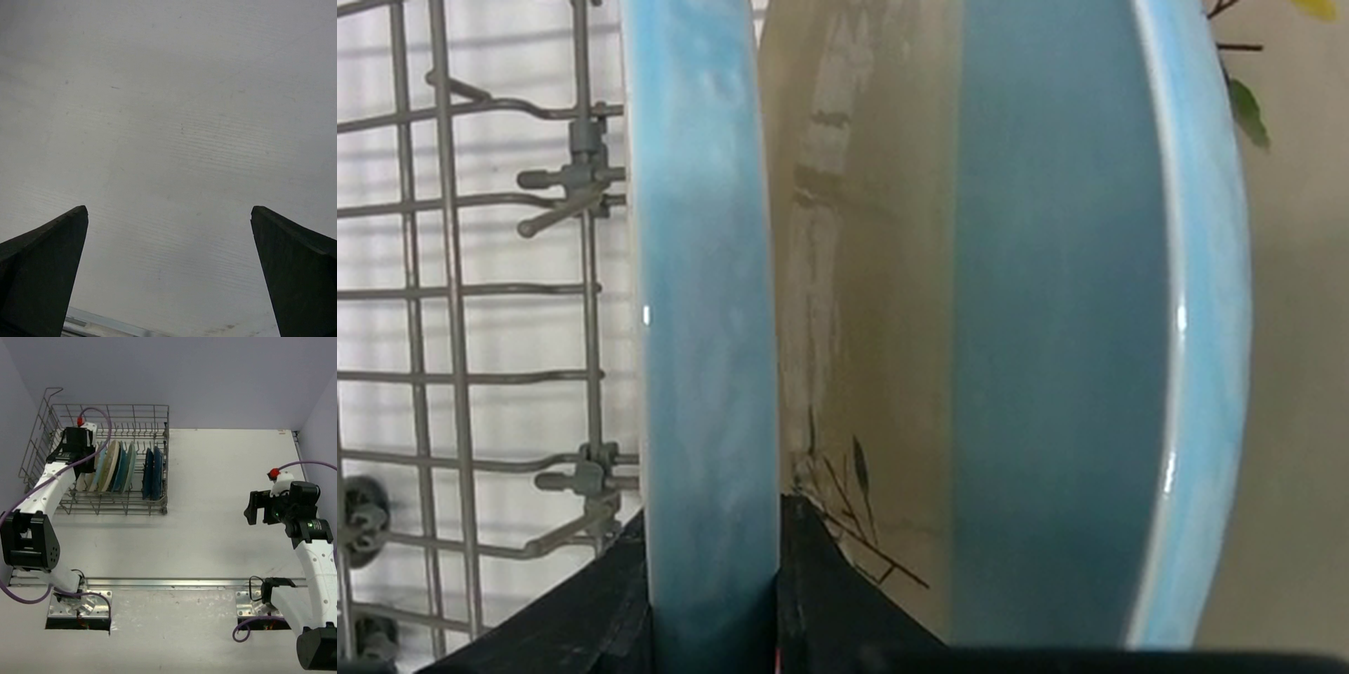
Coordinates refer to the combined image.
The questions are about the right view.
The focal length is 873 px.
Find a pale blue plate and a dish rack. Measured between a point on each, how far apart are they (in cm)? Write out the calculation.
Pale blue plate: pixel (705, 274), depth ≈ 8.9 cm
Dish rack: pixel (382, 299), depth ≈ 31.1 cm
Gap in the image plane ≈ 13.4 cm
Depth gap = 31.1 - 8.9 = 22.2 cm
Straight-line distance = √(gap in the image plane² + depth gap²) = √(13.4² + 22.2²) = 25.9 cm
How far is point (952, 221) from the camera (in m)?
0.134
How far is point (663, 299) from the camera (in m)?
0.088
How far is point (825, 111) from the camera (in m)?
0.181
